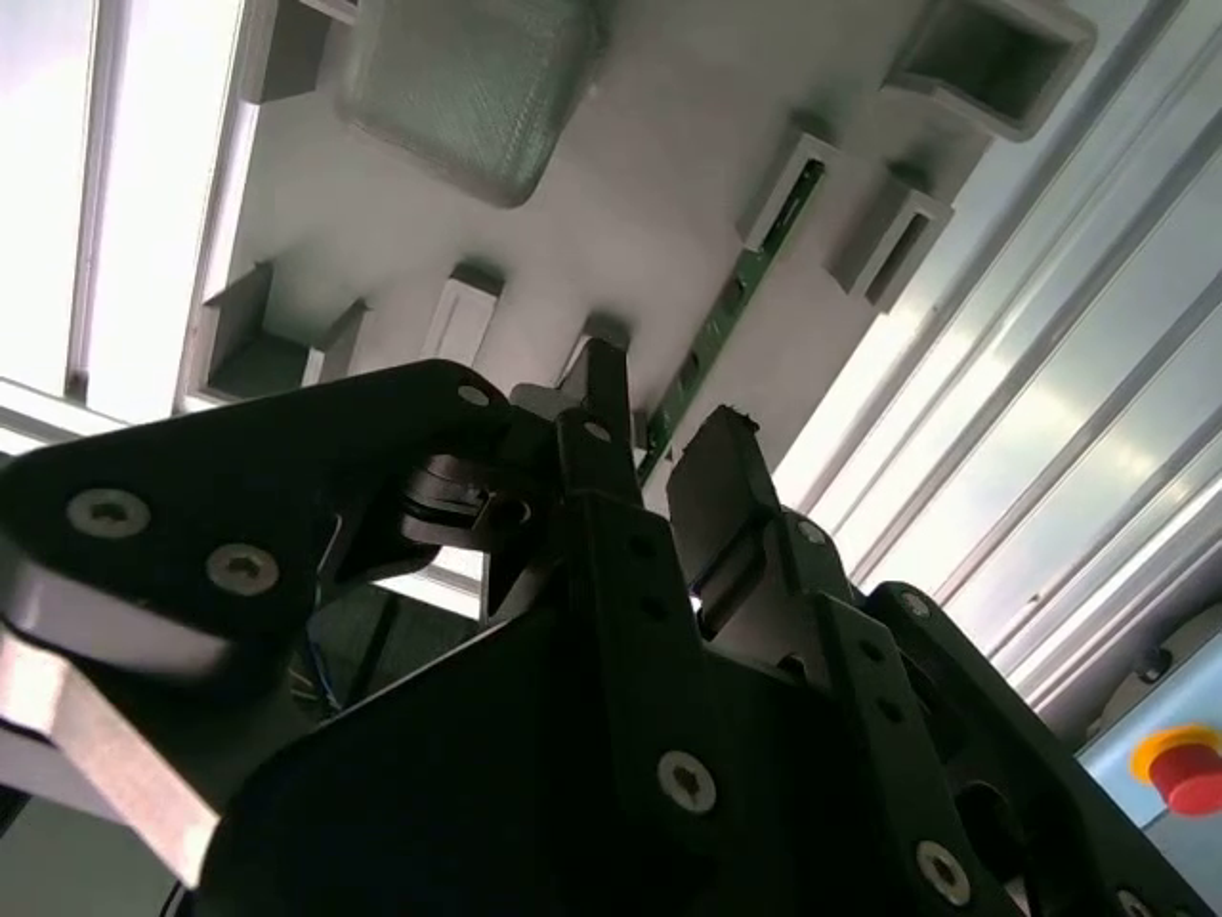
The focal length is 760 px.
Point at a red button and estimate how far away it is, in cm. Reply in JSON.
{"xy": [1186, 772], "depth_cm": 30.0}
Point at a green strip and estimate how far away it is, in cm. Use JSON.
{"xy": [753, 266], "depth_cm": 23.5}
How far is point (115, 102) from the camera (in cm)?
23.5
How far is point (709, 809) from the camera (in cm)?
6.2
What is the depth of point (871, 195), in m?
0.23
